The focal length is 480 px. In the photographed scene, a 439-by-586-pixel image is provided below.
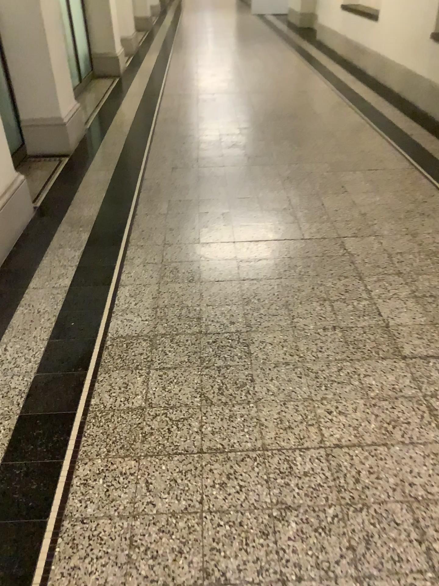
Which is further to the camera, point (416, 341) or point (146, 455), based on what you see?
point (416, 341)

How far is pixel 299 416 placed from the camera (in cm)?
167

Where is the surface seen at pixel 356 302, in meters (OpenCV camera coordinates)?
(0.63, 0.07, 2.22)

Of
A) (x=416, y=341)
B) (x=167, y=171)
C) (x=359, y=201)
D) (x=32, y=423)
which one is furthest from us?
(x=167, y=171)

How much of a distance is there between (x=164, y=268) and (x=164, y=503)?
1.30 meters

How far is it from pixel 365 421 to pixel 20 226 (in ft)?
7.08

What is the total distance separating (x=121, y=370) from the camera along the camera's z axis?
1.87m

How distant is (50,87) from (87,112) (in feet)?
3.90

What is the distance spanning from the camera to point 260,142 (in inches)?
161

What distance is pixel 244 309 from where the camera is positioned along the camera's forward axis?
7.17 feet

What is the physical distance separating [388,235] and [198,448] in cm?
175

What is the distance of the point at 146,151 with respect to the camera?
3951mm

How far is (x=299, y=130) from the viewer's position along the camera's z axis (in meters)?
4.36

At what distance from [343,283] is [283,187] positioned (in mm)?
1170

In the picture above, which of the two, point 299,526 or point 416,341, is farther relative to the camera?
point 416,341

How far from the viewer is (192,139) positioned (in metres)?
4.17

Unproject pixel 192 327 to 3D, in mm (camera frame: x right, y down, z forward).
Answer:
(-114, 175, 2086)

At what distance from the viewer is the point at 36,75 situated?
372 centimetres

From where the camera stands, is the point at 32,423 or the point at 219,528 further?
the point at 32,423

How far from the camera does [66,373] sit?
1858mm

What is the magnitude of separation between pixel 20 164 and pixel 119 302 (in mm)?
1468

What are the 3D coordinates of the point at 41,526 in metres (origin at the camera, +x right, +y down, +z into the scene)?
(-0.49, 0.67, 1.35)

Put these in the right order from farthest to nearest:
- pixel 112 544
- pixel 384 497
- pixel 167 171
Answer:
pixel 167 171 → pixel 384 497 → pixel 112 544
